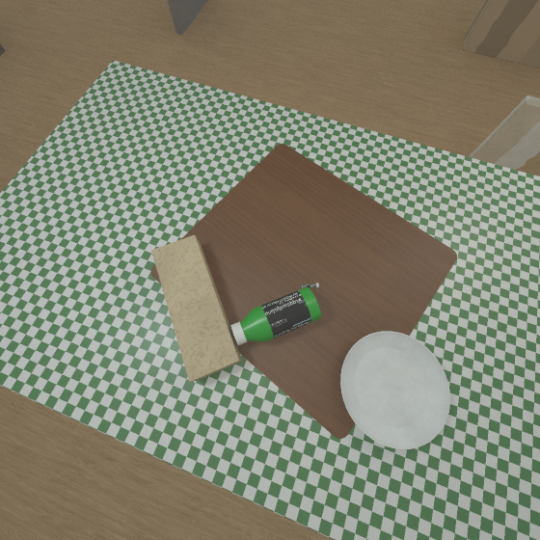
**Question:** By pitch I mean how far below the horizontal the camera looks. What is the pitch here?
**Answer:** ~70 deg.

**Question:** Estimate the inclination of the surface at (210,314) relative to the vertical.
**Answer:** ~90 deg.

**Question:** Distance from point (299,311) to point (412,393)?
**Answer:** ~19.3 cm.

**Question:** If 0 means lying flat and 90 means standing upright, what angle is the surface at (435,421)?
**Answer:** ~31 deg.

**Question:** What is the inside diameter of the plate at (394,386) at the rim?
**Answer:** ~14.3 cm.

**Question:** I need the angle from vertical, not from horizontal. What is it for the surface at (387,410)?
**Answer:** ~90 deg.

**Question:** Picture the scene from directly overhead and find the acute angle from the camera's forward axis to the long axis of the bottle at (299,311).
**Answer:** ~67 deg.

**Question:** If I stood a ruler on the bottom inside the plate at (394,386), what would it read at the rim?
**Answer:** ~1.2 cm.

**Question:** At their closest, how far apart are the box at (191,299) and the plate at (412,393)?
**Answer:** ~13.7 cm.

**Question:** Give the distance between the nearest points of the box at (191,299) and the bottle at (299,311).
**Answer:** ~0.4 cm.

